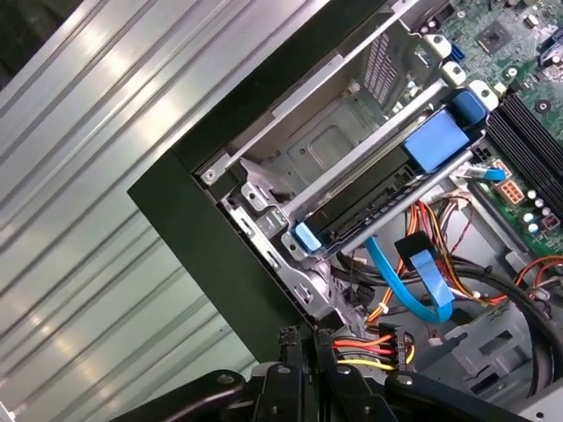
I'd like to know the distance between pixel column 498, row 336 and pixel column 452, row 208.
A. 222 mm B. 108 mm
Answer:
B
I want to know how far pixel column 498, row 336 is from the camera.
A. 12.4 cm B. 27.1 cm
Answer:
B
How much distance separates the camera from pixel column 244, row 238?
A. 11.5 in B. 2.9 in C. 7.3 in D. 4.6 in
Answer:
C
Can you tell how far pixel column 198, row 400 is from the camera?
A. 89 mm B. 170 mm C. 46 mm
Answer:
A
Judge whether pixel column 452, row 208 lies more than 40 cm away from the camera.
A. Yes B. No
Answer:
B
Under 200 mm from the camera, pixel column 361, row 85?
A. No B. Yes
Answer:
A
